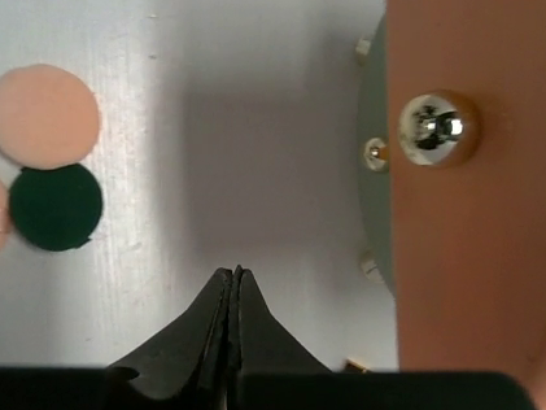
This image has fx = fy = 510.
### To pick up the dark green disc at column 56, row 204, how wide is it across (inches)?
1.9 in

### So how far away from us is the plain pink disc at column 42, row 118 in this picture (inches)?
10.9 in

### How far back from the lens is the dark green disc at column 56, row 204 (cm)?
28.6 cm

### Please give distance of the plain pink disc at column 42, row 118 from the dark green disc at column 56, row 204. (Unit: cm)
4.8 cm

